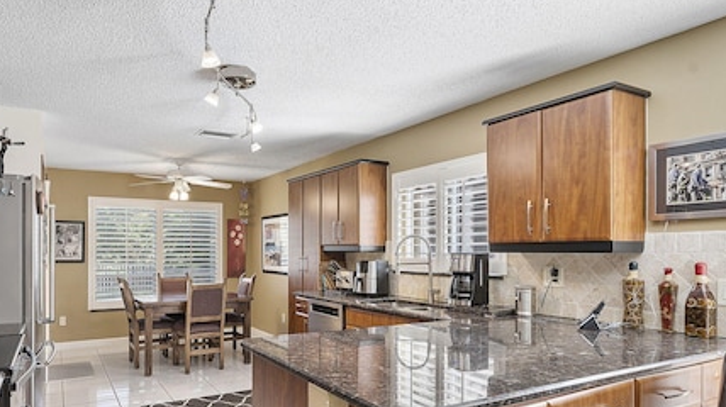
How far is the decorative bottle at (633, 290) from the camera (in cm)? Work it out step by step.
Edges: (633, 260), (633, 328)
Real size ≈ 36.5 cm
Size in pixels = 328 − 260 = 68 px
Focal length ≈ 480 px
Depth = focal length × real size ÷ size in pixels = 480 × 36.5 ÷ 68 = 257.6 cm
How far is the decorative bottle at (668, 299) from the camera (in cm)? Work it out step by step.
Edges: (668, 266), (668, 332)
Real size ≈ 33.6 cm
Size in pixels = 332 − 266 = 66 px
Depth = focal length × real size ÷ size in pixels = 480 × 33.6 ÷ 66 = 244.4 cm
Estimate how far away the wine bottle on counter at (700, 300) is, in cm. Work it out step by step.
Edges: (700, 262), (700, 337)
Real size ≈ 36.0 cm
Size in pixels = 337 − 262 = 75 px
Depth = focal length × real size ÷ size in pixels = 480 × 36.0 ÷ 75 = 230.4 cm
